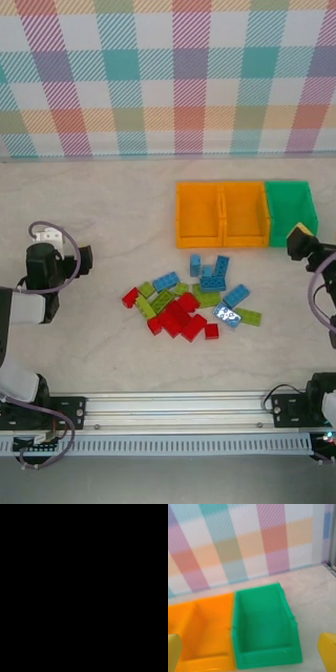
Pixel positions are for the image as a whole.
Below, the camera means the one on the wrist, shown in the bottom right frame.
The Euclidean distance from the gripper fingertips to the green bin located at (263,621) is 27.7 centimetres.
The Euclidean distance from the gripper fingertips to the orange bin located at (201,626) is 31.3 centimetres.
